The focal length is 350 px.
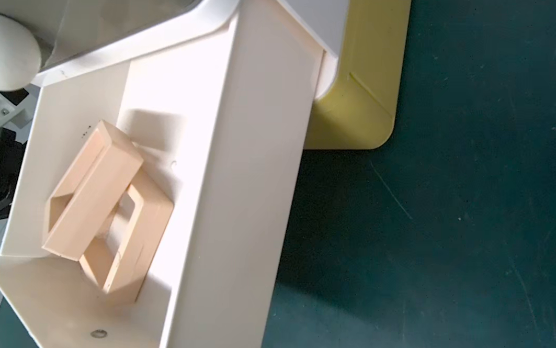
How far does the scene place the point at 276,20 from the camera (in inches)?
5.45

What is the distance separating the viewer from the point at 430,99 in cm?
21.6

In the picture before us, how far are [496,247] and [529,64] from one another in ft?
0.30

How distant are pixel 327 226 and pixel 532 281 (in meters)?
0.11

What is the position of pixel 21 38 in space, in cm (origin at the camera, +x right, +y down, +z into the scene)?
(-10.4, -5.1, 14.3)

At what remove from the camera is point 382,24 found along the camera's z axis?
201mm

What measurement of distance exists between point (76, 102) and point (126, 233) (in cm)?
11.0

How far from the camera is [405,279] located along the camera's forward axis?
0.20 meters

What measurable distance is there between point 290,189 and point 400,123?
101mm

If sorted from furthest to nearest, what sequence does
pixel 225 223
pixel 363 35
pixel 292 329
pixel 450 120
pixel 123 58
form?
pixel 292 329, pixel 450 120, pixel 363 35, pixel 123 58, pixel 225 223

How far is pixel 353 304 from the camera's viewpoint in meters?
0.21

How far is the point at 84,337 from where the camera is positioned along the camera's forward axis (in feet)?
0.60

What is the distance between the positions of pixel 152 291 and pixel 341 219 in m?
0.13

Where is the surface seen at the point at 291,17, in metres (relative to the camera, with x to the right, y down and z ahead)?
(0.005, -0.058, 0.145)

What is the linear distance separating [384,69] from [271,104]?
0.09m

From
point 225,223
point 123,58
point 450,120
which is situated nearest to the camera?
point 225,223

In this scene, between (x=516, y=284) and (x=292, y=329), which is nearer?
(x=516, y=284)

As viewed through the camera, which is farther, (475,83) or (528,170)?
(475,83)

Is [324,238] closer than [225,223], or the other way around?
[225,223]

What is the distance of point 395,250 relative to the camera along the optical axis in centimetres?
20.5

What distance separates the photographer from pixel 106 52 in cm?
15.7

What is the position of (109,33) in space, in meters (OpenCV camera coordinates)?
(-0.067, -0.051, 0.141)

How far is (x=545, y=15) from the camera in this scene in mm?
191
